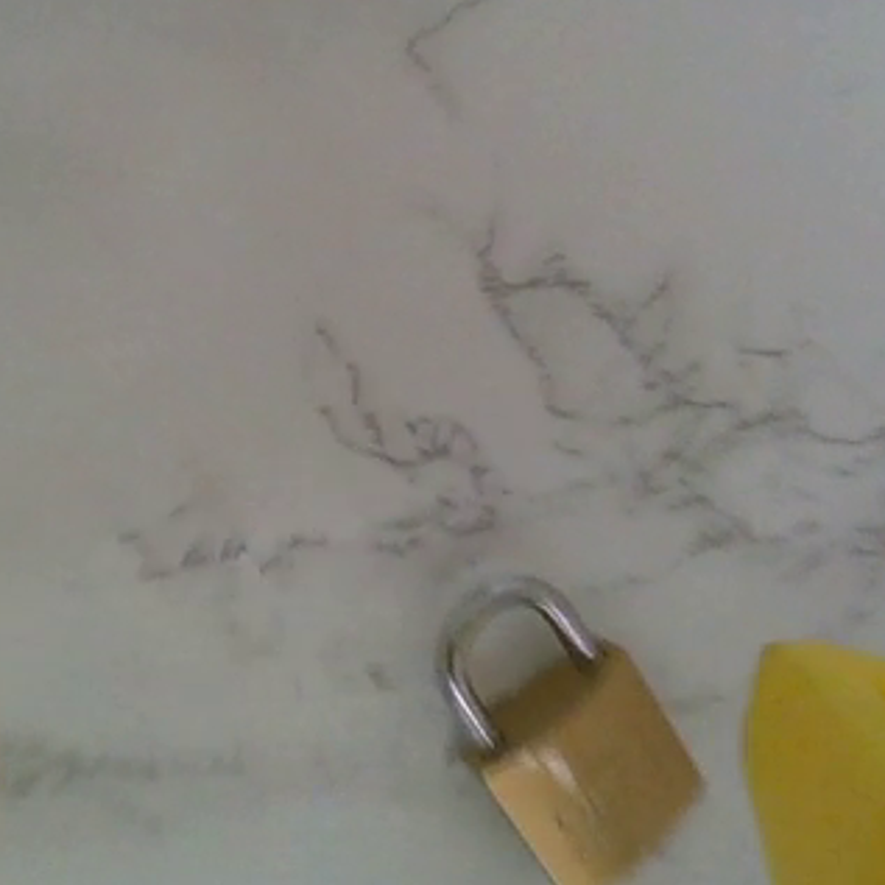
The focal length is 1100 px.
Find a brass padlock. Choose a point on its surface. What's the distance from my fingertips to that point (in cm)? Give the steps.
Where the fingertips would meet: pixel (364, 696), depth ≈ 9.5 cm
Brass padlock: pixel (576, 746), depth ≈ 13.5 cm
Ahead = object depth − fingertip depth = 13.5 − 9.5 = 4.0 cm
Right of the fingertips ≈ 2.7 cm
Down from the fingertips ≈ 1.9 cm
Total distance = √(ahead² + right² + down²) = √(4.0² + 2.7² + 1.9²) = 5.2 cm
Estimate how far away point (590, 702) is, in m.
0.14
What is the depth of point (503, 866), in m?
0.14
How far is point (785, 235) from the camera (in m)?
0.16
